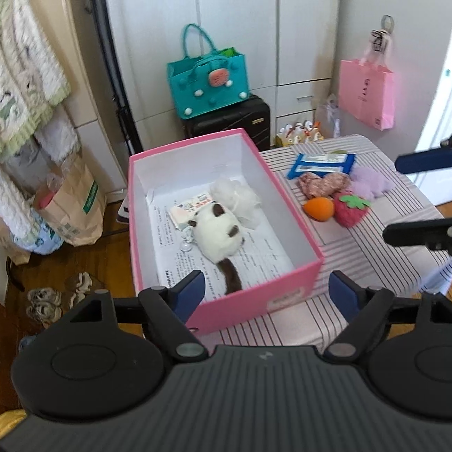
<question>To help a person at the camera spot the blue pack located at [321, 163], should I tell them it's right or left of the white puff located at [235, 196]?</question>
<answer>right</answer>
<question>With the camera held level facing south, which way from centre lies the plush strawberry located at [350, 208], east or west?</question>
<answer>west</answer>
